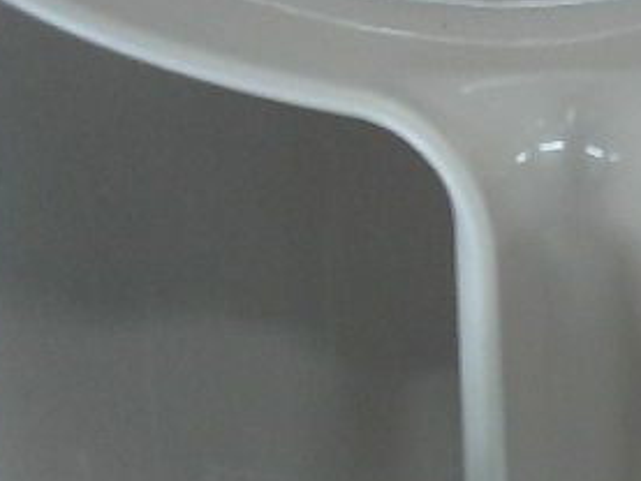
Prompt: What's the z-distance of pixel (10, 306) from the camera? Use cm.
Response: 21.9 cm

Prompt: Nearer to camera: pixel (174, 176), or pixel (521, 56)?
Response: pixel (521, 56)

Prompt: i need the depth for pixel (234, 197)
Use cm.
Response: 21.0 cm

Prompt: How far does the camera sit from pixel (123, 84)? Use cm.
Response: 20.6 cm

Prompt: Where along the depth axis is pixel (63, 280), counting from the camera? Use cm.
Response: 21.7 cm

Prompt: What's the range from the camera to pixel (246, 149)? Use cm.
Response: 20.8 cm

